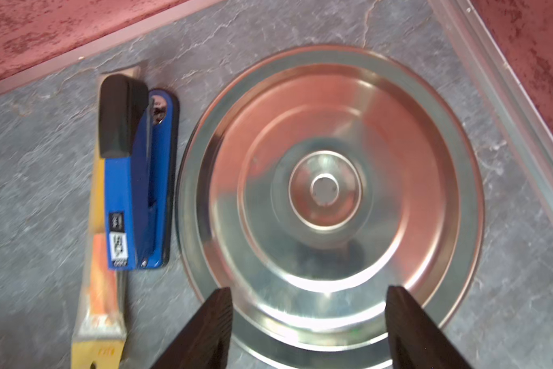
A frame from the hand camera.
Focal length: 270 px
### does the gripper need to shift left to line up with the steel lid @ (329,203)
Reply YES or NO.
NO

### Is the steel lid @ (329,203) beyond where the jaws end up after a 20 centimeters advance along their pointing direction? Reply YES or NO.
NO

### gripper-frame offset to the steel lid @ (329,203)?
right: 1.8 centimeters, down: 4.7 centimeters, forward: 11.5 centimeters

